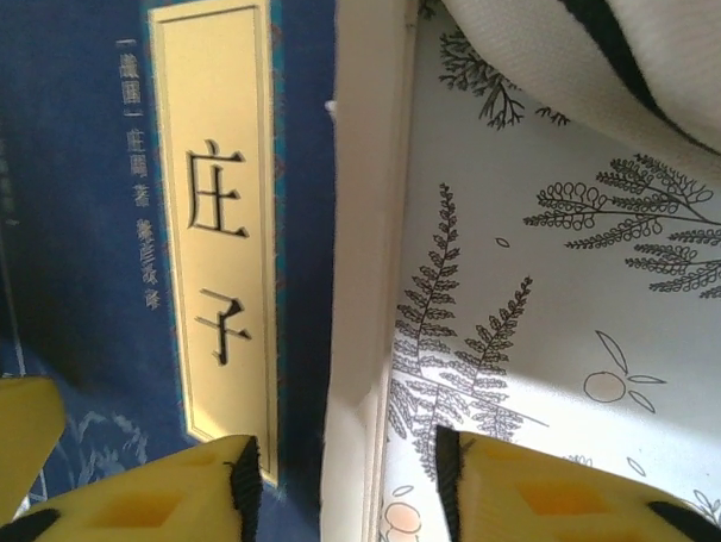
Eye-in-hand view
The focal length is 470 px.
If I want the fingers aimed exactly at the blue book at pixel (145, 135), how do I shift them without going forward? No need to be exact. 5 cm to the left and 6 cm up to line up with the blue book at pixel (145, 135).
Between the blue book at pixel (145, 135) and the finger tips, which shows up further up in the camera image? In the camera image, the blue book at pixel (145, 135) appears further up.
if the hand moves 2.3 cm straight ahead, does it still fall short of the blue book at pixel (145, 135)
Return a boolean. True
